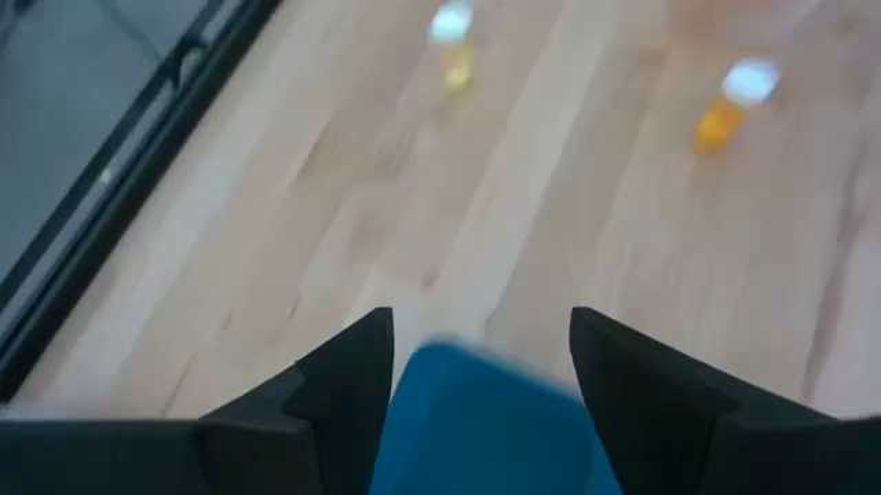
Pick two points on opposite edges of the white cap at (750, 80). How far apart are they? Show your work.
Physical size: about 2.5 cm
Edges: (733, 69), (770, 93)
Size in pixels = sqrt((770 - 733)^2 + (93 - 69)^2) = 44 px
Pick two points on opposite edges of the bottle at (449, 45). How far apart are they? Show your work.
Physical size: about 2.6 cm
Edges: (434, 45), (470, 45)
Size in pixels = 470 - 434 = 36 px
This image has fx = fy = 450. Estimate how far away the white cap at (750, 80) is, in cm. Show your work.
Depth = focal length * physical size / size in pixels = 450 * 2.5 / 44 = 25.6 cm
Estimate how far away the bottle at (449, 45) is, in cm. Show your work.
Depth = focal length * physical size / size in pixels = 450 * 2.6 / 36 = 32.5 cm
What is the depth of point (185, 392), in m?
0.310
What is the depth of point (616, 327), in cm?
9.2
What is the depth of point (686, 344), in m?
0.279
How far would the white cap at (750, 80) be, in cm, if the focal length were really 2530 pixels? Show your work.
Depth = focal length * physical size / size in pixels = 2530 * 2.5 / 44 = 143.8 cm
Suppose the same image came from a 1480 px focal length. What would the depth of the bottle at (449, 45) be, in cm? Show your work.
Depth = focal length * physical size / size in pixels = 1480 * 2.6 / 36 = 106.9 cm
